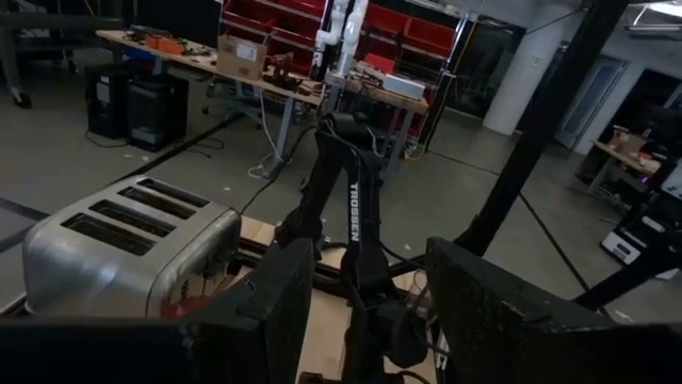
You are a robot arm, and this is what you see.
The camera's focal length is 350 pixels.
Query: Tell me: the cluttered workbench at (282, 90) or the spot at pixel (459, 217), which is nearer the camera?
Result: the cluttered workbench at (282, 90)
Query: From where this photo was taken, how far away is the spot at pixel (637, 320)?
Result: 276 cm
Query: What is the Euclidean distance between the cluttered workbench at (282, 90) and the spot at pixel (158, 172)?
Result: 115 cm
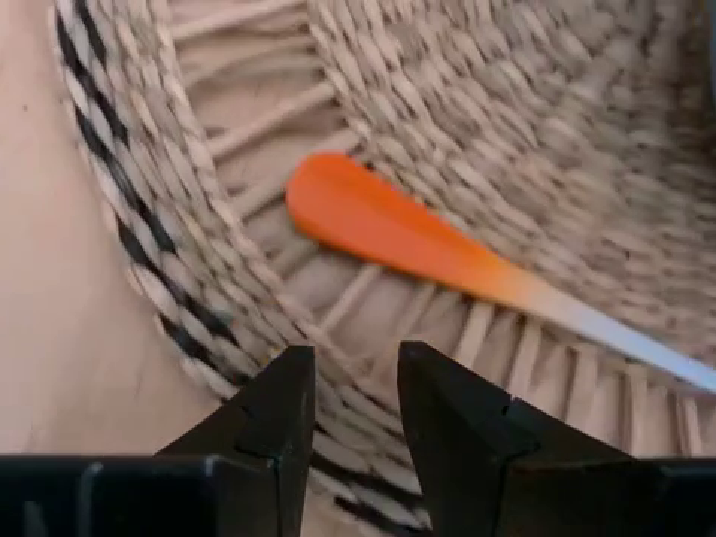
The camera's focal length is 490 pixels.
Query: Tell me: the spot at pixel (606, 206) or the spot at pixel (234, 311), which is nearer the camera?
Result: the spot at pixel (234, 311)
Query: From where this photo was taken, how far away is the spoon at (440, 255)?
Result: 12 cm
Query: What is the Euclidean distance between the spoon at (440, 255) and the spot at pixel (606, 206)?
Result: 5 cm
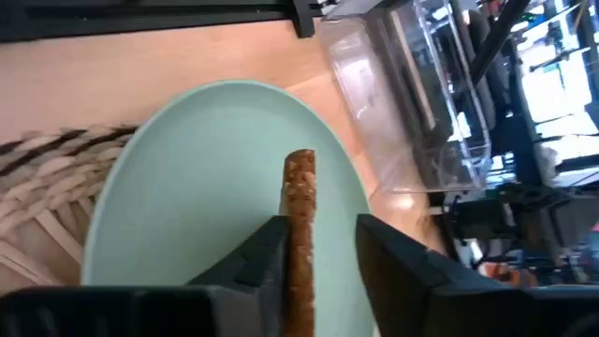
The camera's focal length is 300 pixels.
Query: Tell me: the mint-green plate at (187, 168) or the toast at (299, 202), which is nearer the camera?
Result: the toast
Query: From where this photo was taken, how far away is the spot at pixel (344, 30)?
Result: 32 cm
Query: What is the Euclidean distance between the toast at (299, 202) and the mint-green plate at (187, 168)?
Result: 8 cm
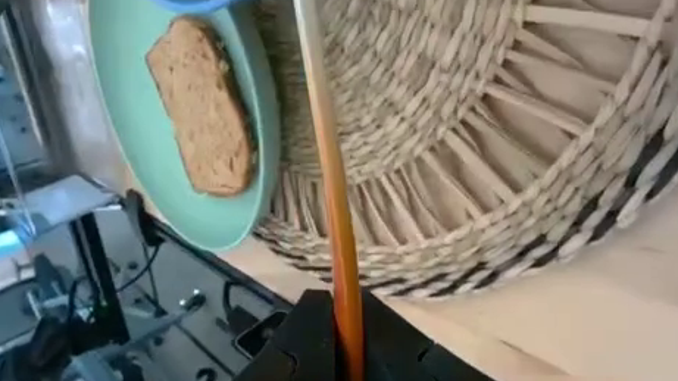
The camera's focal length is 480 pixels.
Query: Tell me: the spot at pixel (462, 243) or the spot at pixel (606, 27), which is nearer the camera?
Result: the spot at pixel (606, 27)
Query: From where this photo was taken, how far away is the spot at pixel (446, 299)?
Result: 22 cm
Query: What is the Euclidean distance between the spot at pixel (234, 294) and the spot at pixel (586, 240)?
Result: 28 cm
